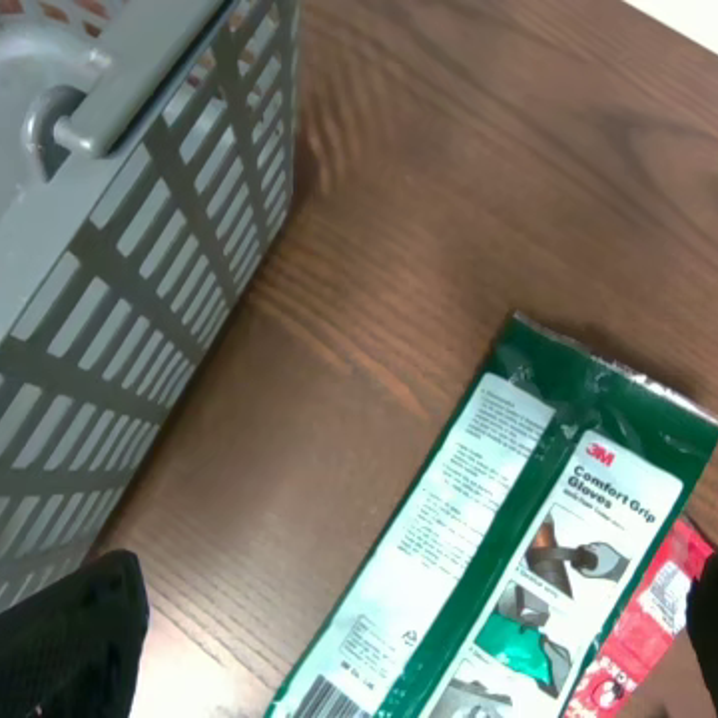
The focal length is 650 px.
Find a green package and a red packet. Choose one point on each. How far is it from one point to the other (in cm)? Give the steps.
Green package: pixel (495, 581), depth ~ 35.4 cm
Red packet: pixel (651, 621), depth ~ 35.9 cm
Offset in the image plane ~ 9.1 cm
Depth offset = 35.9 - 35.4 = 0.5 cm
Total distance = sqrt(offset in the image plane**2 + depth offset**2) = sqrt(9.1**2 + 0.5**2) = 9.1 cm
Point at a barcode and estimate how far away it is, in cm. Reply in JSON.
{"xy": [322, 691], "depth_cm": 35.7}
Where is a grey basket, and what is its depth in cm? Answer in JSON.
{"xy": [24, 242], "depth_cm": 16.1}
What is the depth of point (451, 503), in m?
0.378
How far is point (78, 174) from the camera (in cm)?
16.6
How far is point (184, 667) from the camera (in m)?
0.368
